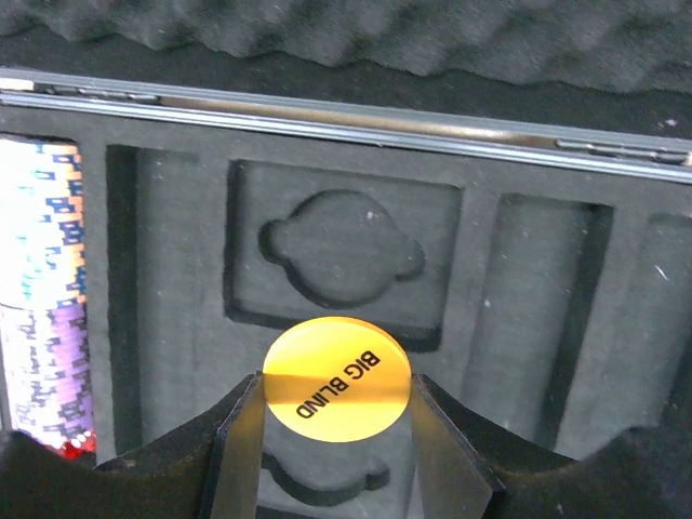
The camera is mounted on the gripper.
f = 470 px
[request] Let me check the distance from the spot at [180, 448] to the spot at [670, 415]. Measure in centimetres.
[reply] Around 21.0 centimetres
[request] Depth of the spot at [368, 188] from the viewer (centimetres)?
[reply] Around 18.8 centimetres
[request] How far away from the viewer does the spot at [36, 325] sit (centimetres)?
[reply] Around 19.7 centimetres
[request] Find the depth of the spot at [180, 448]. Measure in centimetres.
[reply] Around 8.0 centimetres
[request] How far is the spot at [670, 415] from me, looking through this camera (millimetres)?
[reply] Around 200 millimetres
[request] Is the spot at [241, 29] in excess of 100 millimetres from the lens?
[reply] Yes
